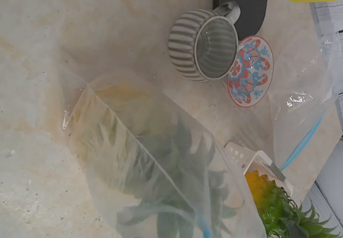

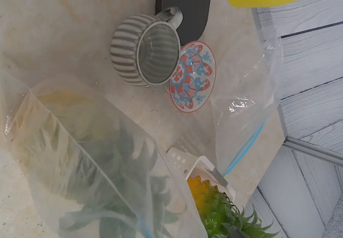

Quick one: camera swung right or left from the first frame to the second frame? right
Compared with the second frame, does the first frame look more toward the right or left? left
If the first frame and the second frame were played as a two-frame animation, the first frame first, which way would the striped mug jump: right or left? left
